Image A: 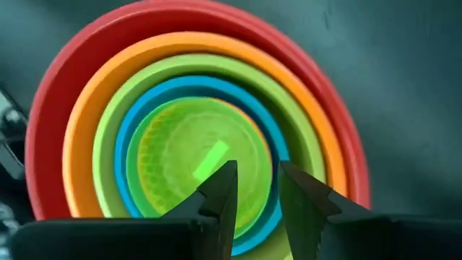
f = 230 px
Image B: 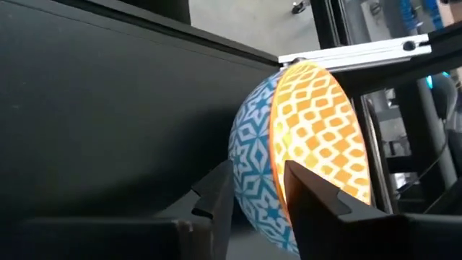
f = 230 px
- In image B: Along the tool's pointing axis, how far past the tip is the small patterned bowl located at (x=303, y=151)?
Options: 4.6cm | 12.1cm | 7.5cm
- 7.5cm
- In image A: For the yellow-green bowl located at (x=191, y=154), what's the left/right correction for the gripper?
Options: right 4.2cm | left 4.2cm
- left 4.2cm
